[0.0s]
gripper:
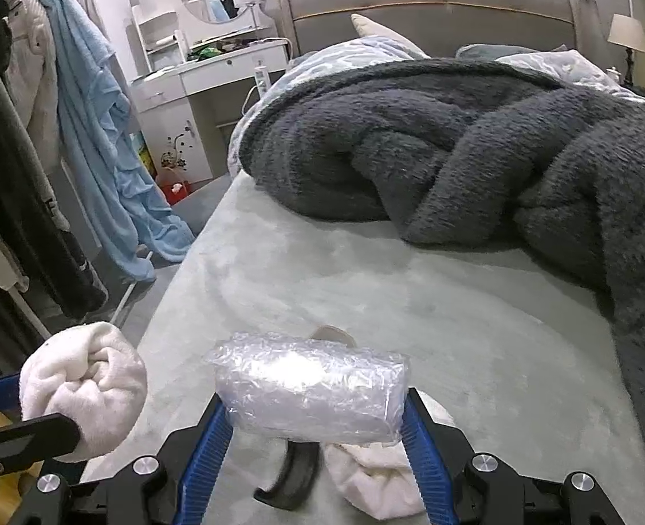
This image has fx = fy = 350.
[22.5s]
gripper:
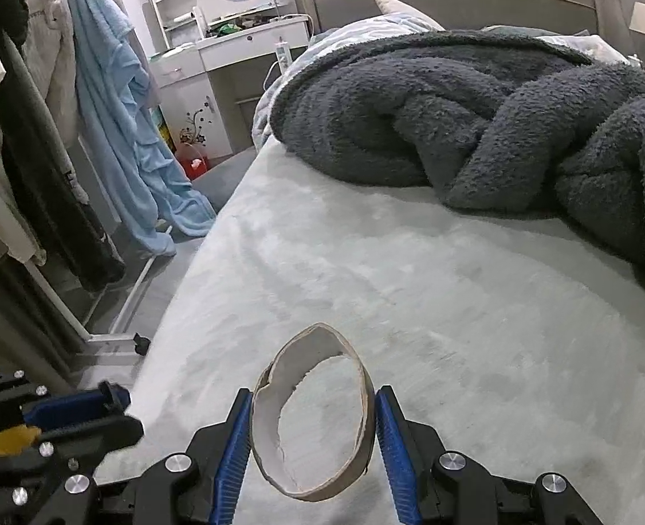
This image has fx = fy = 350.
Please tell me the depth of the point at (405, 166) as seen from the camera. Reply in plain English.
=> 35.8 cm, roughly.
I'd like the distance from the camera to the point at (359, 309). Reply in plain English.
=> It's 24.3 cm away.
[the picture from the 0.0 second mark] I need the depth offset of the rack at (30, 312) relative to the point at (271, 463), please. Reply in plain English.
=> That's about 50.3 cm.
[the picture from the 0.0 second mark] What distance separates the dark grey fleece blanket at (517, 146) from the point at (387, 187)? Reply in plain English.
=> I'd say 13.1 cm.
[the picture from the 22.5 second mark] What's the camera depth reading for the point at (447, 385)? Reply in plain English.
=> Somewhere near 18.5 cm.
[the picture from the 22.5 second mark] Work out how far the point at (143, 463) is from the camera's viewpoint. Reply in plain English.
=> About 17.5 cm from the camera.
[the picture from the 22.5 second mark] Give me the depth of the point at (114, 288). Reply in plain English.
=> The depth is 110.5 cm.
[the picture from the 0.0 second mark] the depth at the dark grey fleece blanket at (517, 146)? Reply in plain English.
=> 23.9 cm or so.
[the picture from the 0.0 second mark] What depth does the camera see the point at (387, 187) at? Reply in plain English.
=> 33.1 cm.
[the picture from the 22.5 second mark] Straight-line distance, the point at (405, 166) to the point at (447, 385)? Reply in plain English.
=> About 24.5 cm.
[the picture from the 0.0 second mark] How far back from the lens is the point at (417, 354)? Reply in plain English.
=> 23.3 cm from the camera.
